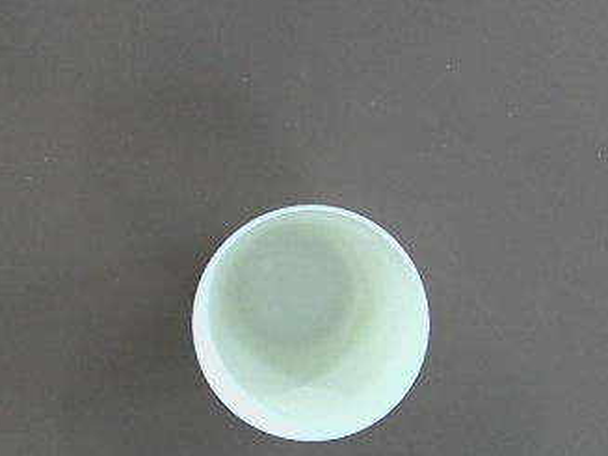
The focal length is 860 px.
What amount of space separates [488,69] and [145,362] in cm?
18.5

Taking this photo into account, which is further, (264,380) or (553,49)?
(553,49)

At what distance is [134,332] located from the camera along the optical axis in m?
0.355

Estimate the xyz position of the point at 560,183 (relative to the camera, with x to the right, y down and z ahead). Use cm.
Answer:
(10.6, -1.8, 36.8)

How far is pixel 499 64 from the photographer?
14.28 inches

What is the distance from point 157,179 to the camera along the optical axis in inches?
13.86

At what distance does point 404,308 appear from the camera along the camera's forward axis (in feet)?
0.991

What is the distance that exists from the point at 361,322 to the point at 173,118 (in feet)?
0.368

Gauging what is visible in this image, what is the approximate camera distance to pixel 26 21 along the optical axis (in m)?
0.343

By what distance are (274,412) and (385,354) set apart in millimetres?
46

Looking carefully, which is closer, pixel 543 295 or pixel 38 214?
pixel 38 214

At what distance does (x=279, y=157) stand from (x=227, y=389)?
111 mm

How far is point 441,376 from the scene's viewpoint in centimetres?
36.9

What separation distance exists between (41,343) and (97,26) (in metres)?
0.130

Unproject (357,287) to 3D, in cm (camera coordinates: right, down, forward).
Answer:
(2.2, 2.5, 35.9)

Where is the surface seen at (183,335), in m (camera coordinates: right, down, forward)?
(-0.051, 0.045, 0.357)

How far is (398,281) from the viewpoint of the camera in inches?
11.92

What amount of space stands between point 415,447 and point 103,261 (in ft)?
0.507

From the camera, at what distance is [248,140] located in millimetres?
355

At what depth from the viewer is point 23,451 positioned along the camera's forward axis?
0.353 metres
